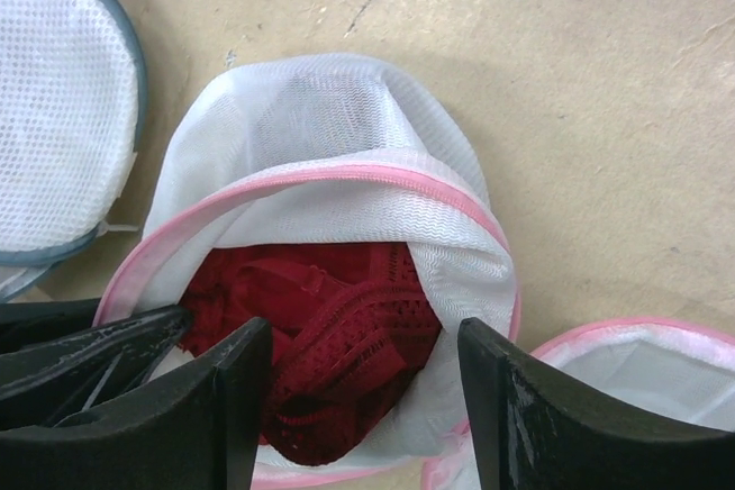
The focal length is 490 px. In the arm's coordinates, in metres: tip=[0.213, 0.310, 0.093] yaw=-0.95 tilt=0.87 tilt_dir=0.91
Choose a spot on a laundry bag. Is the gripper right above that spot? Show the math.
Laundry bag: at (319, 162)
Where the gripper would land: (365, 327)
Offset right in the image ≈ -0.014 m
Offset up in the image ≈ 0.051 m
Image right, in the arm's axes = (cos(yaw), sin(yaw)) = (cos(-0.95), sin(-0.95)) = (0.582, -0.813)
Image up, in the arm's axes = (-sin(yaw), cos(yaw)) = (0.813, 0.582)
Move = offset right * image right + offset up * image up = -0.014 * (0.582, -0.813) + 0.051 * (0.813, 0.582) = (0.033, 0.041) m
Goal = tip + move = (0.213, 0.310) + (0.033, 0.041) = (0.246, 0.351) m
Distance to move = sqrt(0.033^2 + 0.041^2) = 0.053 m
Lined up (within 0.02 m)? 0.053 >= 0.02, so no
